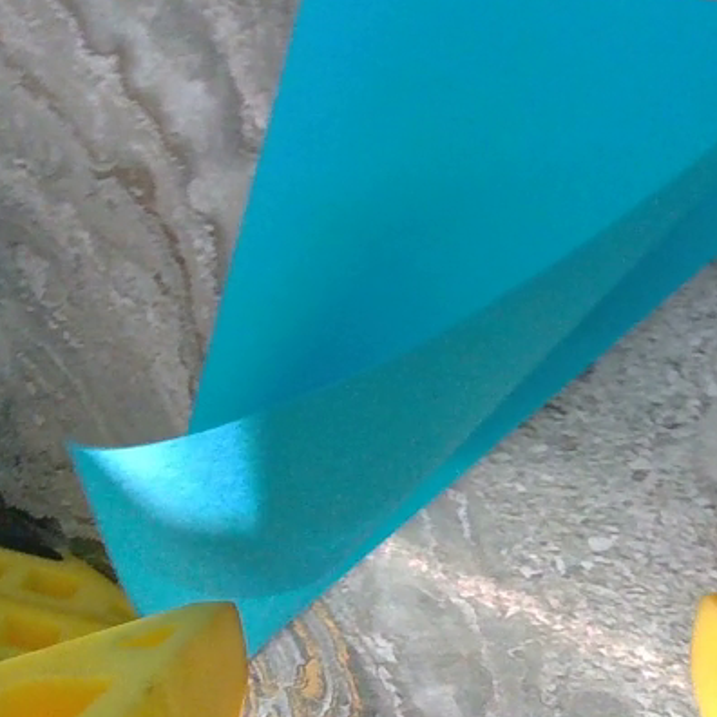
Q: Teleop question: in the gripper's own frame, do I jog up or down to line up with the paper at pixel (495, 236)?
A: Up
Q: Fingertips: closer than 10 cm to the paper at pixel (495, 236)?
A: Yes
